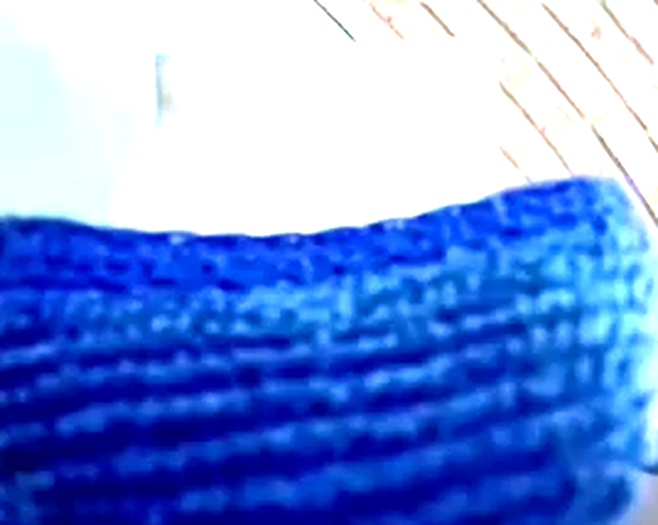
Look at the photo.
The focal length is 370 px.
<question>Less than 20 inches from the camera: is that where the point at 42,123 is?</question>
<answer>Yes.</answer>
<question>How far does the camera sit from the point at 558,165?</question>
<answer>I'd say 18.4 inches.</answer>
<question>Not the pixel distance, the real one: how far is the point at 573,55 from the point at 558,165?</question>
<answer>My estimate is 6.2 inches.</answer>
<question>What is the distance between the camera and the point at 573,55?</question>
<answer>The point at 573,55 sits about 15.3 inches away.</answer>
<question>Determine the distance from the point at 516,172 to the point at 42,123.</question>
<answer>Estimated: 22.0 inches.</answer>
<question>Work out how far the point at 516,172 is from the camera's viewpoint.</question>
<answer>It's roughly 19.9 inches from the lens.</answer>
